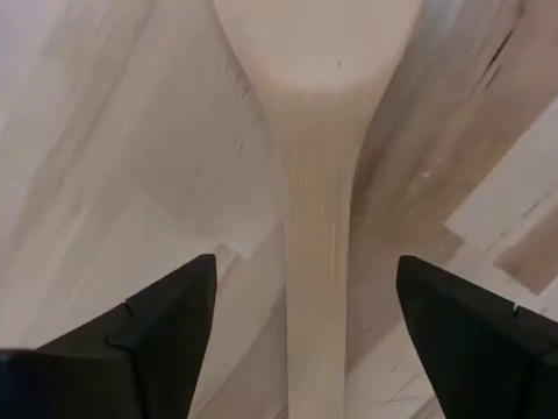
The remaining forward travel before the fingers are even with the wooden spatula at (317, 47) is 0.7 in.
